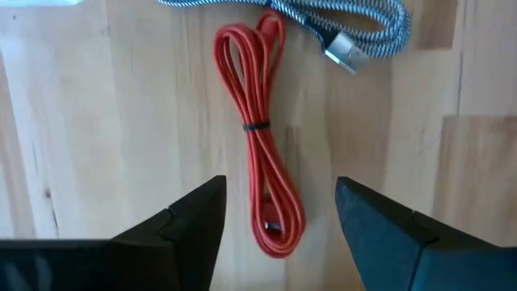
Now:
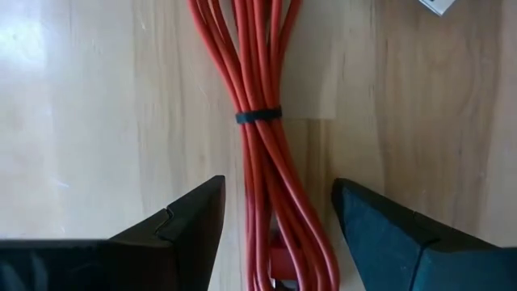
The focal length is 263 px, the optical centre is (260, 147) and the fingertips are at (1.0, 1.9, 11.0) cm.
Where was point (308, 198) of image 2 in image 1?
[286, 173]
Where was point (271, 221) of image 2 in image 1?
[264, 188]
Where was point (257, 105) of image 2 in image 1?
[255, 120]
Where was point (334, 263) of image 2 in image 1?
[303, 214]
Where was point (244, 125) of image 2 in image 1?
[248, 132]
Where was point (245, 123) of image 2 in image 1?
[248, 131]
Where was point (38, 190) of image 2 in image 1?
[109, 176]
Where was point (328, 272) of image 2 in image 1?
[298, 220]
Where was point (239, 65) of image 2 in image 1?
[246, 99]
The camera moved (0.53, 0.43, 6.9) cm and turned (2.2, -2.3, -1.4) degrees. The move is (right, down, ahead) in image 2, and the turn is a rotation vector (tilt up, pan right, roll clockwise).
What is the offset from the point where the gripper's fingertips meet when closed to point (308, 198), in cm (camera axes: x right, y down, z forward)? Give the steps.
Same point in image 1: (286, 173)
Lens distortion: small
Corrected for the turn = (286, 173) rotated by (-2.2, 2.3, 1.4) degrees = (296, 184)
Parallax in y = 184 - 198 = -14 px
Pixels from centre = 184 - 147 = 37 px
Depth = (focal length · move down - pixels from centre · move ahead) / parallax = (263 · 0.43 - 37 · 6.9) / (-14) = (113.09 - 255.3) / (-14) = -142.21 / (-14) = 10.2 cm
Right of the camera = (x - centre x) · depth / focal length = (308 - 260) · 10.2 / 263 = 1.9 cm
Down from the camera = (y - centre y) · depth / focal length = (198 - 147) · 10.2 / 263 = 2.0 cm
From the fingertips = (right, down, depth) - fingertips = (1.9, 2.0, 10.2) - (1.0, 1.9, 11.0) = (0.9, 0.1, -0.8) cm
Would closing now pinch that exact spot? yes
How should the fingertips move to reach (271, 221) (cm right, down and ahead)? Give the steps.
Same point in image 1: (264, 188)
Lens distortion: small, but there's too little parallax to triangulate reliably
Depth by eye ≈ 10.4 cm
Right of the camera = (x - centre x) · depth / focal length = (271 - 260) · 10.4 / 263 = 0.4 cm
Down from the camera = (y - centre y) · depth / focal length = (221 - 147) · 10.4 / 263 = 2.9 cm
From the fingertips = (right, down, depth) - fingertips = (0.4, 2.9, 10.4) - (1.0, 1.9, 11.0) = (-0.6, 1.0, -0.6) cm
Would closing now pinch that exact spot? yes
